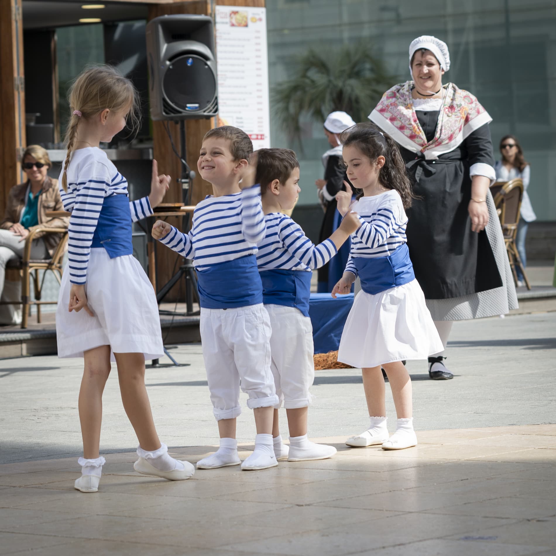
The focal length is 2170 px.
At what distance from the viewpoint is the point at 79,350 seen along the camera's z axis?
23.0 ft

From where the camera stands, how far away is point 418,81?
38.2 feet

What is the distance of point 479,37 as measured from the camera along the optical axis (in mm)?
45687

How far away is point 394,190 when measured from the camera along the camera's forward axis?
331 inches

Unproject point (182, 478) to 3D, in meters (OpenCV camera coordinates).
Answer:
(-0.31, 0.65, 7.03)

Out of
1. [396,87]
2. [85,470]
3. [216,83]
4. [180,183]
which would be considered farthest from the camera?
[180,183]

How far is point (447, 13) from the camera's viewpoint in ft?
152

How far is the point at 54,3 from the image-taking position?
75.3ft

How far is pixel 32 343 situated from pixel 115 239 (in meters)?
9.78

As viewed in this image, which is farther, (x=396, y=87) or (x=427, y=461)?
(x=396, y=87)

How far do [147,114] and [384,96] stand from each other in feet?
41.5

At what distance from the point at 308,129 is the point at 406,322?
40.3 metres

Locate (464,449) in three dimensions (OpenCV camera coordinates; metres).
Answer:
(0.66, 0.60, 7.65)

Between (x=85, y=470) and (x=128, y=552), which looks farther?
(x=85, y=470)

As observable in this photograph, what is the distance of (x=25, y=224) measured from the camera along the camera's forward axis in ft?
60.4

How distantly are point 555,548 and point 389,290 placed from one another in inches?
138

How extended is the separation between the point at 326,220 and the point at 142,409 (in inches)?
401

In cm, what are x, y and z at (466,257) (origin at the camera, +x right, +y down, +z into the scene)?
(102, -11, 1174)

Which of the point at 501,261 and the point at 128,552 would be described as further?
the point at 501,261

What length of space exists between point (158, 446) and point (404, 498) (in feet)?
3.91

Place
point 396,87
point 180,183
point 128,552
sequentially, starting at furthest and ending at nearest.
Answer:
point 180,183, point 396,87, point 128,552

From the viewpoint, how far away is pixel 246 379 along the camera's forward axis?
7.25 metres

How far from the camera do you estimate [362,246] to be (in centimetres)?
855
